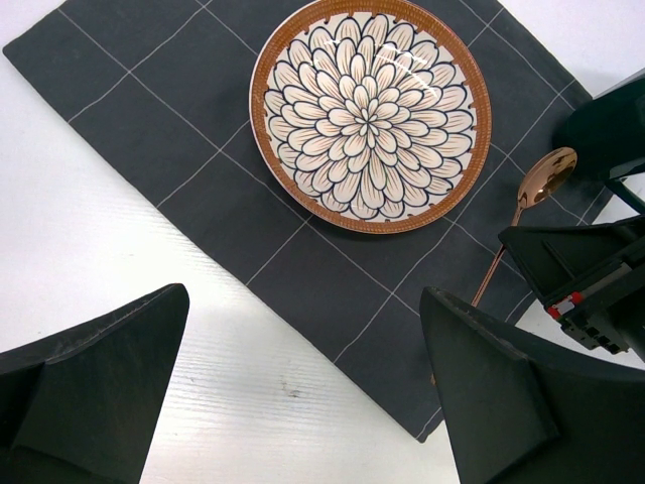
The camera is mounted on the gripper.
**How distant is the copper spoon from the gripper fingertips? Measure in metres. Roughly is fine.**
0.27 m

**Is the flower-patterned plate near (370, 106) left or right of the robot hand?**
right

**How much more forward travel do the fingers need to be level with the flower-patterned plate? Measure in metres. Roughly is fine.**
0.24 m

